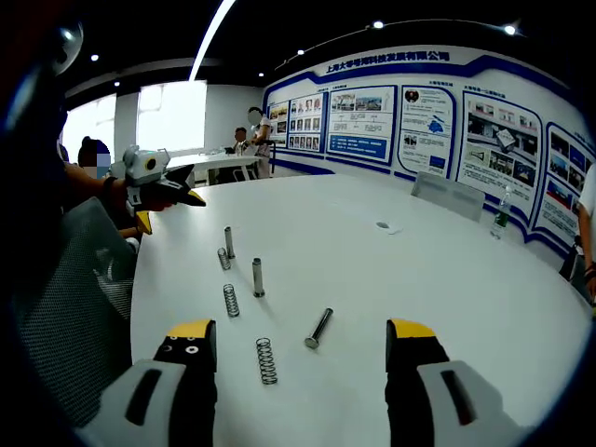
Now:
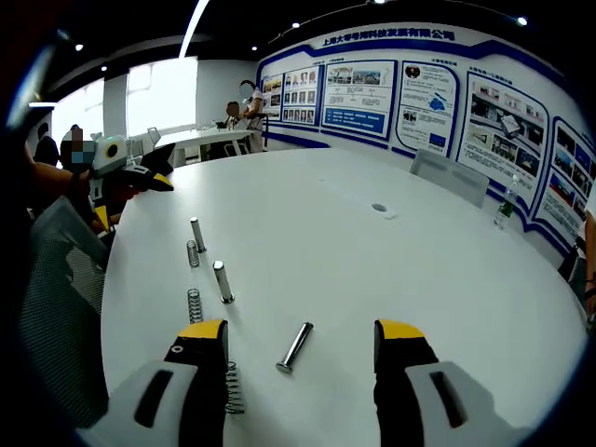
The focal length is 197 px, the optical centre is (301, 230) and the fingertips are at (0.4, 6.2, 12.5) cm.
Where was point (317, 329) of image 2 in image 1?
[336, 314]
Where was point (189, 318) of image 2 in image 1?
[226, 308]
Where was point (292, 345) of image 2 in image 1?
[317, 324]
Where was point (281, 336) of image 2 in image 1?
[306, 319]
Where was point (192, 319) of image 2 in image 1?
[228, 309]
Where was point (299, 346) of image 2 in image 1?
[321, 326]
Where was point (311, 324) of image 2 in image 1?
[331, 309]
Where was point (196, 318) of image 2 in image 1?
[232, 308]
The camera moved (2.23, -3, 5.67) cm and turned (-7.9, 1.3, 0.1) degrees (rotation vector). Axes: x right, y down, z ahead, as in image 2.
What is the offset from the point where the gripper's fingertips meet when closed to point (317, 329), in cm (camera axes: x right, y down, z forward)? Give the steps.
Same point in image 1: (336, 314)
Lens distortion: small
Corrected for the turn = (336, 314) rotated by (7.9, -1.3, -0.1) degrees = (330, 283)
Disparity in y = 283 − 329 = -46 px
Pixels from centre = 283 − 230 = 53 px
Depth = (focal length × move down − pixels from centre × move ahead) ÷ disparity = (197 × (-3) − 53 × 5.67) ÷ (-46) = (-591 − 300.51) ÷ (-46) = -891.51 ÷ (-46) = 19.4 cm
Right of the camera ≈ 1.7 cm
Down from the camera ≈ 10.7 cm
From the fingertips = (right, down, depth) − fingertips = (1.7, 10.7, 19.4) − (0.4, 6.2, 12.5) = (1.3, 4.5, 6.9) cm
Is that point where the fingertips would close? no
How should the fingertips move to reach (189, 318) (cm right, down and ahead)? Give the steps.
Same point in image 1: (226, 308)
Lens distortion: too large to triangulate
Depth ≈ 17.7 cm
Right of the camera ≈ -12.4 cm
Down from the camera ≈ 9.7 cm
From the fingertips = (right, down, depth) − fingertips = (-12.4, 9.7, 17.7) − (0.4, 6.2, 12.5) = (-12.8, 3.5, 5.2) cm
Is that point where the fingertips would close? no
